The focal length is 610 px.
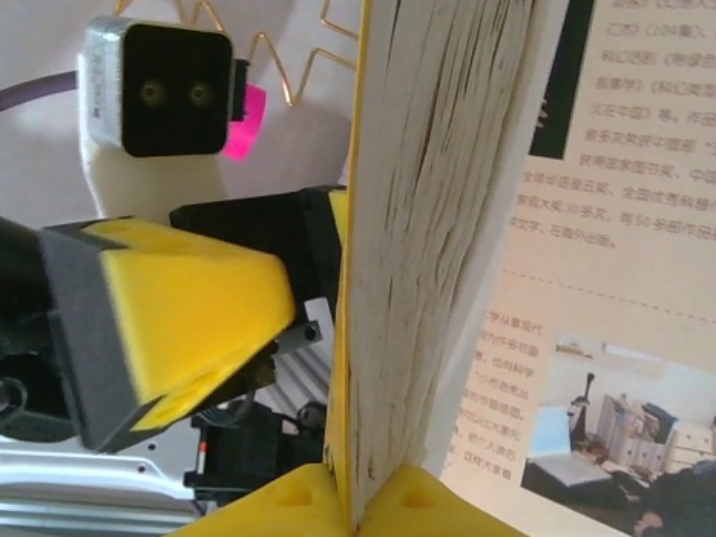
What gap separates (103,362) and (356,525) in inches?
3.16

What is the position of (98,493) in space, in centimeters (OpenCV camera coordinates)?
(-31.2, 27.0, 71.6)

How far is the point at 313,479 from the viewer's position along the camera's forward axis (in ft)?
0.279

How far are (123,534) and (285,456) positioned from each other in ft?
1.060

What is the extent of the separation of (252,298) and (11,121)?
661 millimetres

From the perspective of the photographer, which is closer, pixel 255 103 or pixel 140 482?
pixel 140 482

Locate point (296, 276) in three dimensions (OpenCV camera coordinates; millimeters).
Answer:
(-23, 3, 229)

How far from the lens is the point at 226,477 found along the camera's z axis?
1.607 ft

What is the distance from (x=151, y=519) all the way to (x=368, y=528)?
742mm

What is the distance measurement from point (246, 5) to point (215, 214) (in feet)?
2.058

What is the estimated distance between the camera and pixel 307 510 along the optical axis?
3.00 inches

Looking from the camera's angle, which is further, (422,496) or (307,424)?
(307,424)

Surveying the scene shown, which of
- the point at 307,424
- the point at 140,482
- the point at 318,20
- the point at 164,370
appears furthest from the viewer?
the point at 318,20

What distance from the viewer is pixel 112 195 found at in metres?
0.200

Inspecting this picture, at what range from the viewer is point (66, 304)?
137mm

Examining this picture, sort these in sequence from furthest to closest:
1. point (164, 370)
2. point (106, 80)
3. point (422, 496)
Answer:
1. point (106, 80)
2. point (164, 370)
3. point (422, 496)

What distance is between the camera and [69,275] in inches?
5.26

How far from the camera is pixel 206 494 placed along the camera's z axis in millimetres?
482

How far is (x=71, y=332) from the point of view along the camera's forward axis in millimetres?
138

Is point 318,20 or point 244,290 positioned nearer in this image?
point 244,290

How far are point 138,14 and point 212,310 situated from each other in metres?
0.677

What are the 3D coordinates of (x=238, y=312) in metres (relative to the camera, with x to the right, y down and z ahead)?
(-0.025, 0.009, 0.128)

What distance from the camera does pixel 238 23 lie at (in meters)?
0.743
